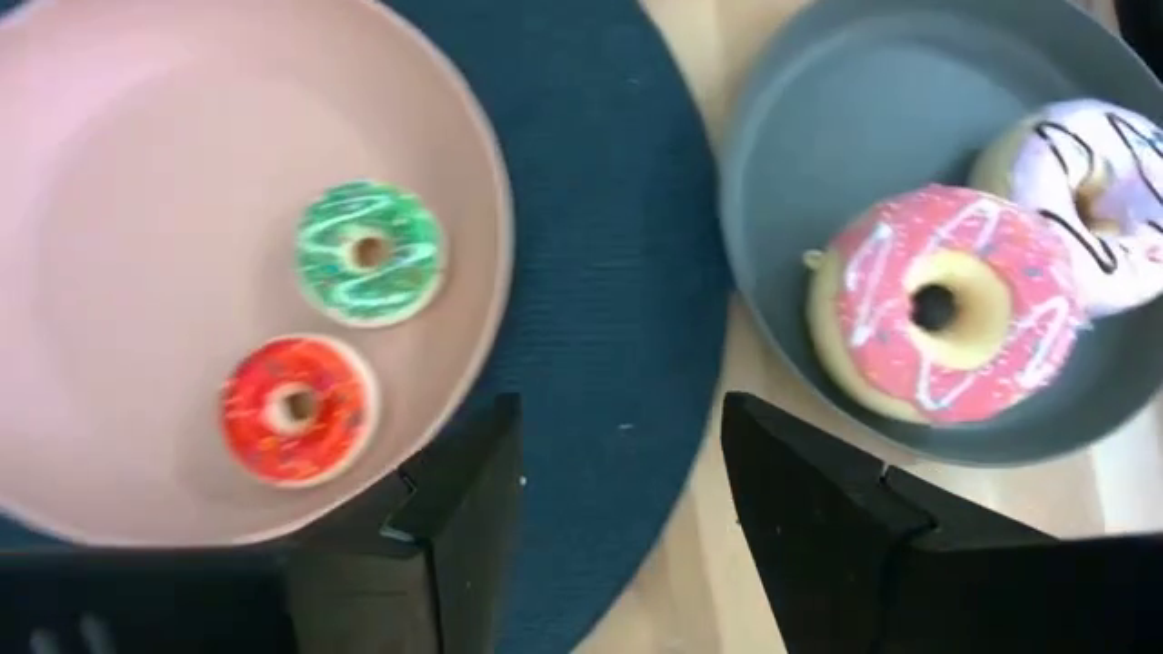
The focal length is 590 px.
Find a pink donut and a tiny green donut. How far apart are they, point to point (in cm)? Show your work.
Pink donut: pixel (936, 309), depth ≈ 20.7 cm
Tiny green donut: pixel (367, 251), depth ≈ 20.1 cm
Offset in the image plane ≈ 19.9 cm
Depth offset = 20.7 - 20.1 = 0.6 cm
Distance = sqrt(offset in the image plane^2 + depth offset^2) = sqrt(19.9^2 + 0.6^2) = 19.9 cm
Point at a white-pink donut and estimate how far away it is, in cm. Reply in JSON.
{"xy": [1091, 173], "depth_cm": 21.9}
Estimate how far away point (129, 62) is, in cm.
20.6
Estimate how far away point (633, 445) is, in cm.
21.6
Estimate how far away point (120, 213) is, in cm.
20.7
